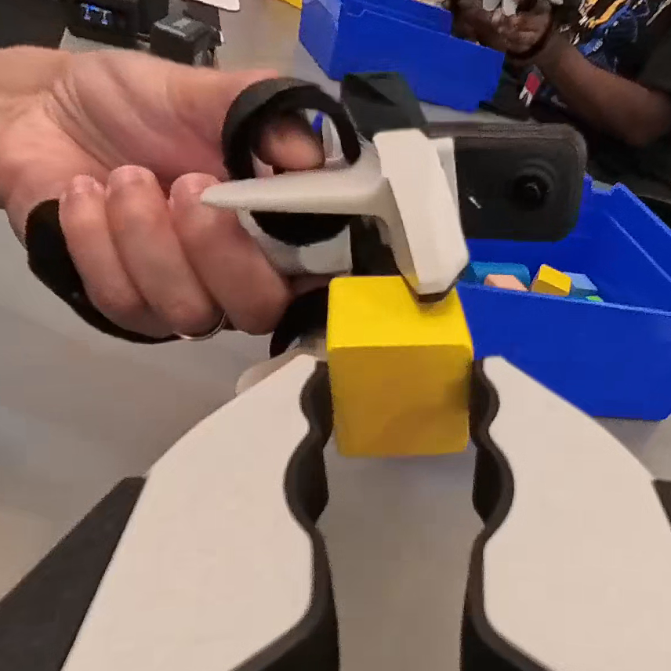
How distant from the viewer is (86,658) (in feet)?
0.22

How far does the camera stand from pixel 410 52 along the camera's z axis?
3.418ft

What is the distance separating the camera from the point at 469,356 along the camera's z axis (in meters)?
0.12

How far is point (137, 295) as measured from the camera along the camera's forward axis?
218 mm

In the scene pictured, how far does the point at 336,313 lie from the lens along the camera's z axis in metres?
0.14

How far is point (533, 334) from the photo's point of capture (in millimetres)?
365

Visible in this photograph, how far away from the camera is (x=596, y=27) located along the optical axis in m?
1.24

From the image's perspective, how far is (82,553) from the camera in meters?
0.08
